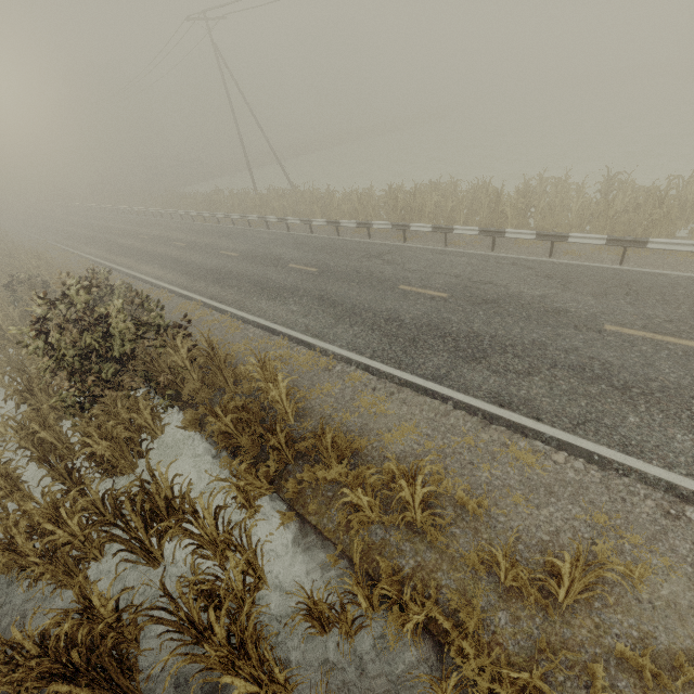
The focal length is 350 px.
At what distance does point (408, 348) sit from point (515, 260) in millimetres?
5976

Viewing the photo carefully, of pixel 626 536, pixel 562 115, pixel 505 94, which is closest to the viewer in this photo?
pixel 626 536

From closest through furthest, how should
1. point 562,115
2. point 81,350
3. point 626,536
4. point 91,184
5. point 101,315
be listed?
1. point 626,536
2. point 81,350
3. point 101,315
4. point 562,115
5. point 91,184

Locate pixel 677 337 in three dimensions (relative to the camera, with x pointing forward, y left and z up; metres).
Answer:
(7.54, -7.17, 0.20)

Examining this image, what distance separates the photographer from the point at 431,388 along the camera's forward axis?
787 centimetres

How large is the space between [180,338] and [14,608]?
5711mm

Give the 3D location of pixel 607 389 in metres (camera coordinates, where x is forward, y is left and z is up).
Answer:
(6.82, -5.13, -0.84)

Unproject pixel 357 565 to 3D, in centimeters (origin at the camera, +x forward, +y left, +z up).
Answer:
(444, -13, -280)

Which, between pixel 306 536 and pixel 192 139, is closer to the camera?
pixel 306 536

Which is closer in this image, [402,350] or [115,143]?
[402,350]

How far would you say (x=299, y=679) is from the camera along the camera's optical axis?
422cm

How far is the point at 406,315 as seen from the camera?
10.3 metres

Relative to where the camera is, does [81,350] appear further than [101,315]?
No

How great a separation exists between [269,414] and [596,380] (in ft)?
23.4

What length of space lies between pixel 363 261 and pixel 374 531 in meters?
10.7

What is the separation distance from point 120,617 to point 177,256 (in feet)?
60.8

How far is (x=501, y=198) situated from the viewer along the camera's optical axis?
13914 mm

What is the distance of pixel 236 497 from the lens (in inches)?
243

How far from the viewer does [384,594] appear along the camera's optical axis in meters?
5.15

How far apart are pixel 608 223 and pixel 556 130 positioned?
31.0 meters
